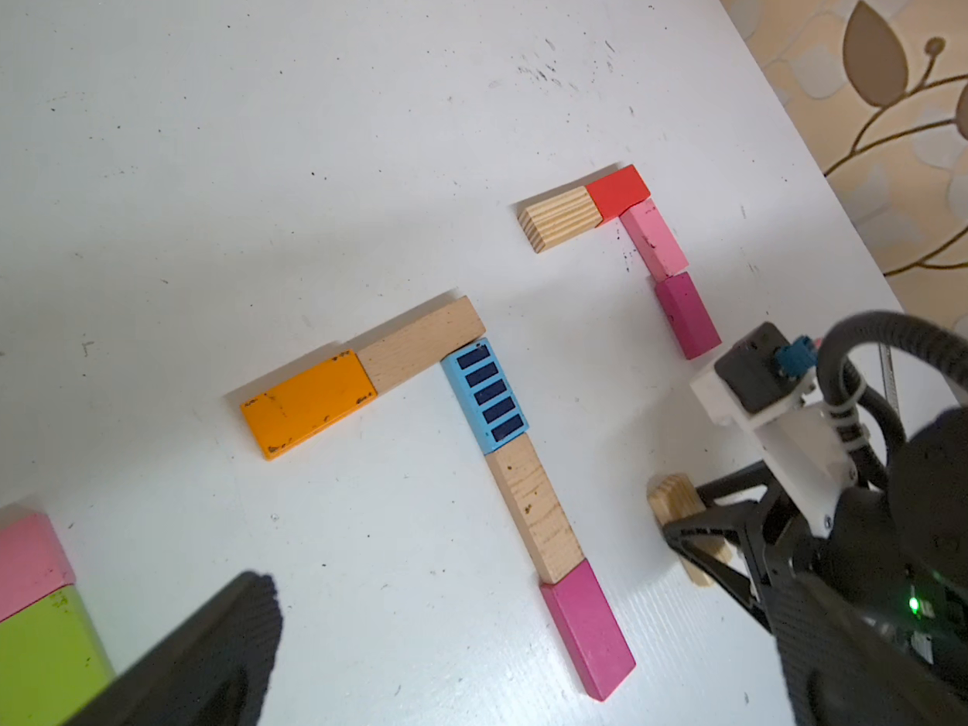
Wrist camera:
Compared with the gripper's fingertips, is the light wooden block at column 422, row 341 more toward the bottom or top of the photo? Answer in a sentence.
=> The light wooden block at column 422, row 341 is closer to the top edge than the gripper's fingertips.
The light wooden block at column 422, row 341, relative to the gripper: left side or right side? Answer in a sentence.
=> The lateral correction needed for the light wooden block at column 422, row 341 is to the left.
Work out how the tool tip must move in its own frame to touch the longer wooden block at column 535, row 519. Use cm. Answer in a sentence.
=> You'd move 0.2 cm to the right, 14.1 cm down and 14.5 cm forward.
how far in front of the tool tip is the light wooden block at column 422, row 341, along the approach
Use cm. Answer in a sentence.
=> Depth-wise, along the approach, the light wooden block at column 422, row 341 lies in front of the fingers by 19.2 cm.
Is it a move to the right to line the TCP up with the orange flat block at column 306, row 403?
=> No.
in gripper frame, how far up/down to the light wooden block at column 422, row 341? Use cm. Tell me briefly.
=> Move 6.2 cm down.
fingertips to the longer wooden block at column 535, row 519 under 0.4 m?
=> Yes.
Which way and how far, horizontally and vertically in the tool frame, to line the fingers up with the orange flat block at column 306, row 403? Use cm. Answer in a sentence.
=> The gripper should go 11.1 cm to the left and 6.7 cm down.
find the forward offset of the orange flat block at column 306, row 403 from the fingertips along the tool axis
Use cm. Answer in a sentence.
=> For the fingertips to be even with the orange flat block at column 306, row 403, the arm must advance 14.5 cm.
